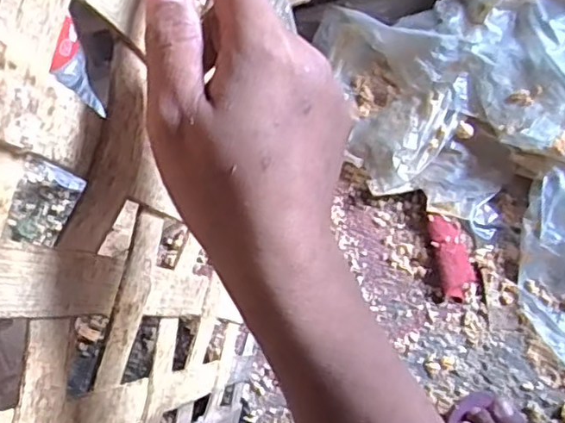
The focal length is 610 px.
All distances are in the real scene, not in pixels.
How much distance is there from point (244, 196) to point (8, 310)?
10.0 cm

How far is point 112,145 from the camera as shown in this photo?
0.867 feet

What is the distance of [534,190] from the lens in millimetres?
750

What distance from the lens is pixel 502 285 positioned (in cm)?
72.7

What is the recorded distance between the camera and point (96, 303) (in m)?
0.30

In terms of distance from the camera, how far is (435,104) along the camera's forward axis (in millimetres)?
810

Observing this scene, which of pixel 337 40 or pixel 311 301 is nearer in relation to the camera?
pixel 311 301

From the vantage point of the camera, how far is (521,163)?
0.77m

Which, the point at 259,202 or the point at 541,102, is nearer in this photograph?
the point at 259,202

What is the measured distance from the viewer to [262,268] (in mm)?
232

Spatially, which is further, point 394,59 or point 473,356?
point 394,59

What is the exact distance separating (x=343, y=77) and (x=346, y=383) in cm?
66.4

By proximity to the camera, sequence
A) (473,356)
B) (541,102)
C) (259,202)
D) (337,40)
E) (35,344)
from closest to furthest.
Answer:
(259,202) → (35,344) → (473,356) → (541,102) → (337,40)

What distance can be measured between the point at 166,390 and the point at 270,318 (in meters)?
0.20

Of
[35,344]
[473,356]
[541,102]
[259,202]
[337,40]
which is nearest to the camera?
[259,202]

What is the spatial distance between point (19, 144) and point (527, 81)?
2.397 ft

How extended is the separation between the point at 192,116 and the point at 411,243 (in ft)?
1.89

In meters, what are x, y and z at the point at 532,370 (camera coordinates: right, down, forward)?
(0.289, 0.182, 0.674)

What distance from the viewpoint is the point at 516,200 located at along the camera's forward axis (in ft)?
2.52

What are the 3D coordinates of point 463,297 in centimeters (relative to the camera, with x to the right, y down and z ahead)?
(21.7, 10.3, 71.2)

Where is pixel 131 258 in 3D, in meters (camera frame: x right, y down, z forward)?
(-0.078, 0.025, 0.320)

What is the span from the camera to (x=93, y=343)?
0.66 meters

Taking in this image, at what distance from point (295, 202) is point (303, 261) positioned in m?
0.02
